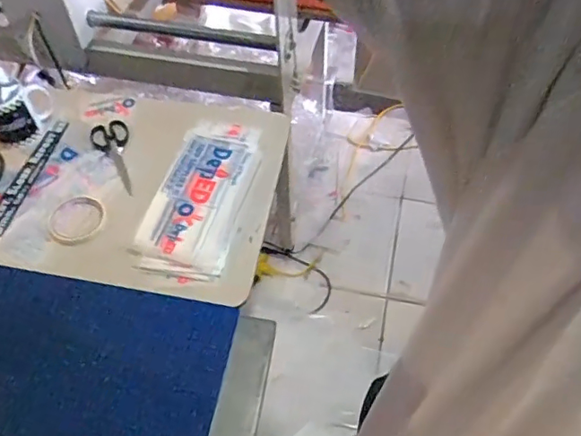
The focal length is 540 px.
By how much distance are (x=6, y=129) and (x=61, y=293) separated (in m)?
0.44

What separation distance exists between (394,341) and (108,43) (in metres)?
1.11

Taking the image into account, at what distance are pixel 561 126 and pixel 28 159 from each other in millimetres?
924

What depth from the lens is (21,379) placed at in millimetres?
670

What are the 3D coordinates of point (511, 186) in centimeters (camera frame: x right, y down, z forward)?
(9.2, -1.3, 22.3)

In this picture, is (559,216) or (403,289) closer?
(559,216)

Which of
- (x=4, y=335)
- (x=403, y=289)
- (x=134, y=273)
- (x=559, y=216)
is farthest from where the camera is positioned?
(x=403, y=289)

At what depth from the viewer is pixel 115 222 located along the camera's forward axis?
34.49 inches

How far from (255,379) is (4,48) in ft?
3.74

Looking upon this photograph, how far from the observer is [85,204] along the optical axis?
88.3cm

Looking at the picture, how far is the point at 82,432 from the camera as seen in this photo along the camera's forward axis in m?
0.67

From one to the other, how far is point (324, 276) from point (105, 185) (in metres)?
0.93

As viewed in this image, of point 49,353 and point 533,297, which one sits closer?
point 533,297

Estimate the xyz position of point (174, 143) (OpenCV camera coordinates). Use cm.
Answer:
(-20.4, -13.0, 94.1)

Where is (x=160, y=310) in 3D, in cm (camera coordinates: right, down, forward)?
(-17.1, 12.1, 70.2)

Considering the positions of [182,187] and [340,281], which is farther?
[340,281]

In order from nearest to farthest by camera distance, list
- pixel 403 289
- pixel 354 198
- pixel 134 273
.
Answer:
pixel 134 273 → pixel 403 289 → pixel 354 198

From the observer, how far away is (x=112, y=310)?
2.281 ft

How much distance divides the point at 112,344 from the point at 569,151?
62.5 cm

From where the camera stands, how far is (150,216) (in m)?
0.84

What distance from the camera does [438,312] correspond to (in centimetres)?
29.2

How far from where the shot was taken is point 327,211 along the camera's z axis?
6.366 ft

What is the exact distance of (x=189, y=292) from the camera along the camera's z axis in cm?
79.4
